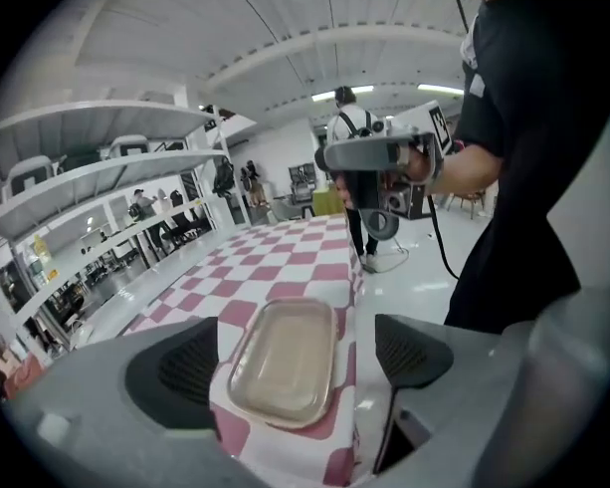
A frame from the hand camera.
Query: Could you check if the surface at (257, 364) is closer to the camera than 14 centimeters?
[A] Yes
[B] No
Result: [B]
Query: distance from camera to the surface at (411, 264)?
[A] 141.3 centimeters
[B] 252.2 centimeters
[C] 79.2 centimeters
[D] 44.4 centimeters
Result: [A]
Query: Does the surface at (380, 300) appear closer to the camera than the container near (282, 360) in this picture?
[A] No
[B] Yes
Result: [A]
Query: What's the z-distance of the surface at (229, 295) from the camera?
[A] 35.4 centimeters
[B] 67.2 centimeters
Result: [A]
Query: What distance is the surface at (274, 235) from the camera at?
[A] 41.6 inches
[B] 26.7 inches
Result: [B]
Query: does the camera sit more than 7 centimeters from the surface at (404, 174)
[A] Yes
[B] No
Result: [A]
